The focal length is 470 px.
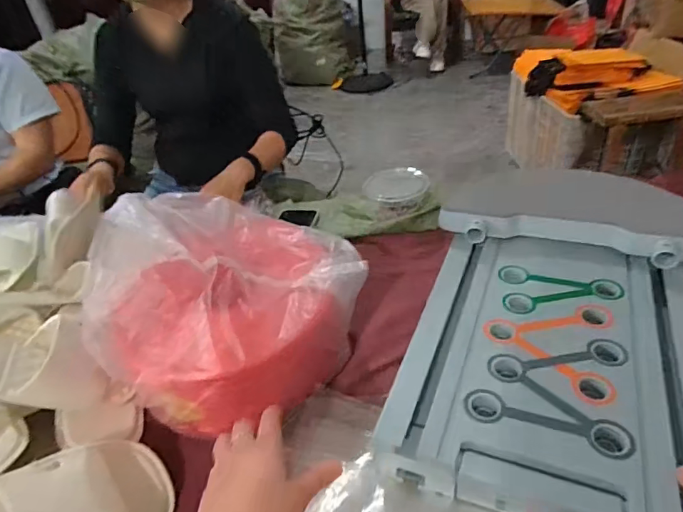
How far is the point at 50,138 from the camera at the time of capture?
4.161 feet

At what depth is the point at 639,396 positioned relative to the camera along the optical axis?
45.1 centimetres

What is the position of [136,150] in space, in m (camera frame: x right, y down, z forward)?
(-0.549, -0.282, 1.246)

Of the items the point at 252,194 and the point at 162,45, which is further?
the point at 162,45

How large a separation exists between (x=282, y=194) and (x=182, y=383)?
0.65m

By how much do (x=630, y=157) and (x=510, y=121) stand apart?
0.86 m

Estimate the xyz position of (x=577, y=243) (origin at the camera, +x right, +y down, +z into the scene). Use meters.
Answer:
(0.325, -0.017, 0.640)

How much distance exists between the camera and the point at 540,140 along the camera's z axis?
2196 mm

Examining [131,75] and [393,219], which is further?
[131,75]

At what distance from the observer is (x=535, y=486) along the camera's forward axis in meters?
0.41

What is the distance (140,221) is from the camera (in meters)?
0.50

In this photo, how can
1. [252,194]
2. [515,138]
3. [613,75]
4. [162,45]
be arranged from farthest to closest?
[515,138] > [613,75] > [162,45] > [252,194]

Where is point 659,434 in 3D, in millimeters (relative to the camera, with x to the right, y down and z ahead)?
(285, 160, 417)

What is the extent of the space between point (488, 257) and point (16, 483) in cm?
58.6

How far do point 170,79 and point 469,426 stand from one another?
3.760 feet

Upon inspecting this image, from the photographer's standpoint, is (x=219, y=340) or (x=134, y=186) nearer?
(x=219, y=340)

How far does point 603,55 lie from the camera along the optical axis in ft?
7.47

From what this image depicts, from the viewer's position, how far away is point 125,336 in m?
0.47

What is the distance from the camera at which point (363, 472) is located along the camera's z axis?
1.568ft

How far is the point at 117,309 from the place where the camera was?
472 millimetres

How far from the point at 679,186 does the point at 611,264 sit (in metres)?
0.45

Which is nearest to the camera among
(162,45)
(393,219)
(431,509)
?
(431,509)

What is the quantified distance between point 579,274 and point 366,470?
373 millimetres
